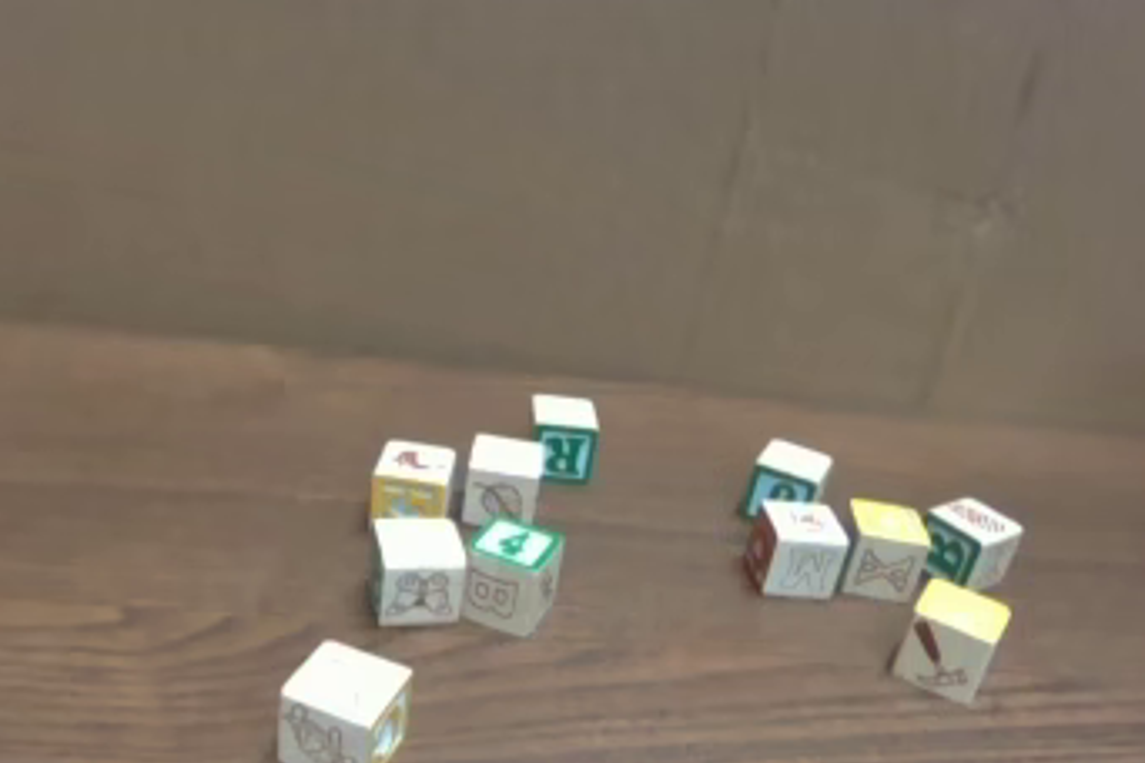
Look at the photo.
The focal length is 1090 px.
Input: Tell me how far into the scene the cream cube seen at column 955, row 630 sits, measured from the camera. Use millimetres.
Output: 397 millimetres
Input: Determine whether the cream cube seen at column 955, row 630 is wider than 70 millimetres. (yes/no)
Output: No
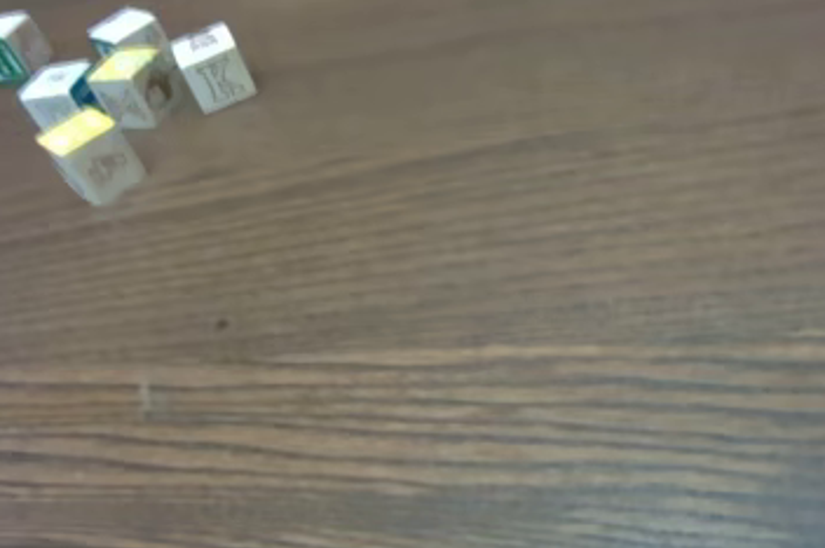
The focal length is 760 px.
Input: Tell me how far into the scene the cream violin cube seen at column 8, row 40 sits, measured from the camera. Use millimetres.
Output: 466 millimetres
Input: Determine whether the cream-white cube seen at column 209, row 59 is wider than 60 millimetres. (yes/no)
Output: No
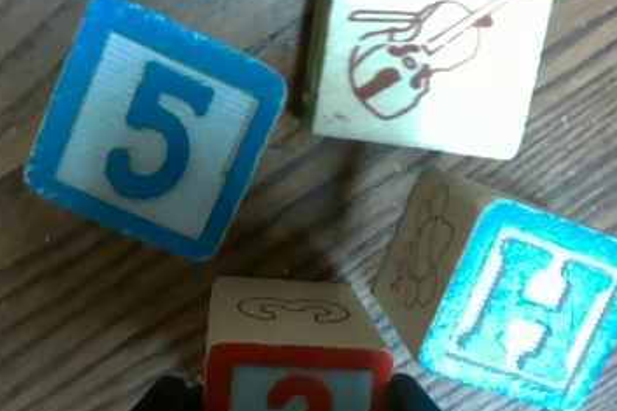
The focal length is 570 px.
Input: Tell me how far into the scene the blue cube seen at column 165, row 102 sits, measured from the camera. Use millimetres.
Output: 79 millimetres
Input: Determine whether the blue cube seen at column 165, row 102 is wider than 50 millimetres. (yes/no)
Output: No
